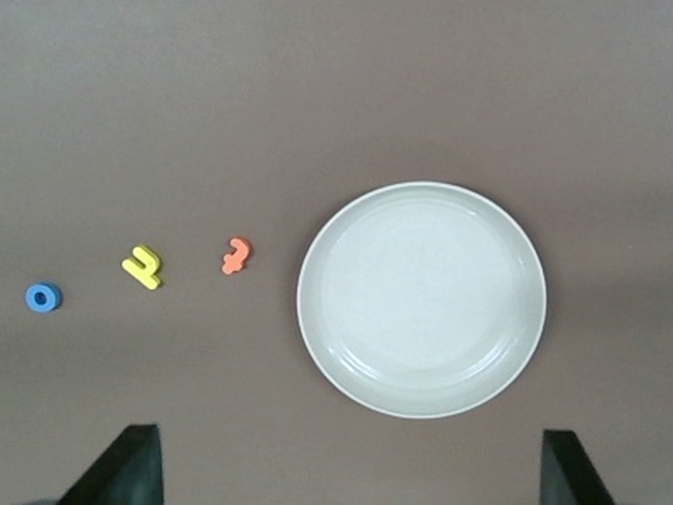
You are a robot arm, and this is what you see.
**Question:** What depth does the camera see the surface at (329, 35) at?
**Answer:** Roughly 49.0 centimeters

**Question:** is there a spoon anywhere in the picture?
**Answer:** no, there's no spoon in view.

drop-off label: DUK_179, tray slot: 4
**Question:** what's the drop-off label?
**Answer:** DUK_179

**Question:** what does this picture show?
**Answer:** a pale round plate and three small colourful pieces, blue, yellow and orange, sit on a plain grey-brown surface with dark gripper fingers at the bottom edge.

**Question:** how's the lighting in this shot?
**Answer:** soft and a bit dim

